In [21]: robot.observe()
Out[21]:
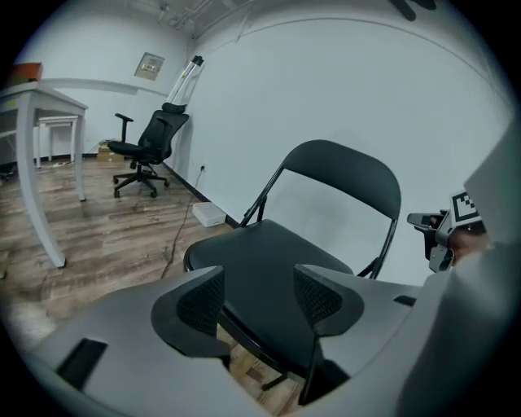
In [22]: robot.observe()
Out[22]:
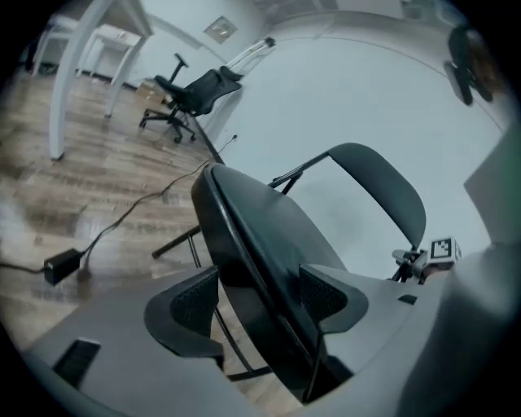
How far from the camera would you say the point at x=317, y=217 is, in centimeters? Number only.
65.4
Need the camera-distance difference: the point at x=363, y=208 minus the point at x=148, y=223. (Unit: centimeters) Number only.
12.6
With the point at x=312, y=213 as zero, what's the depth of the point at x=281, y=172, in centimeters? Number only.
15.6
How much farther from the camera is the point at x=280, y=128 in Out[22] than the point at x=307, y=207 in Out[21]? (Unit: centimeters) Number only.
18.7
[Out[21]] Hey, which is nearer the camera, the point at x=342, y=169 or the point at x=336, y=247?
point at x=342, y=169
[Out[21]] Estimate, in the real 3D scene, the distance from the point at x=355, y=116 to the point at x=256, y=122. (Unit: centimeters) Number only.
66.1
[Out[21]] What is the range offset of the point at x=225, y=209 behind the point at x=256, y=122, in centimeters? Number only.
28.0
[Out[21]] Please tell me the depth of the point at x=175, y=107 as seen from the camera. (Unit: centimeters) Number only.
113.5
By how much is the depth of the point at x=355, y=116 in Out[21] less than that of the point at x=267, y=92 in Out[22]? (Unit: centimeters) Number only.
54.0
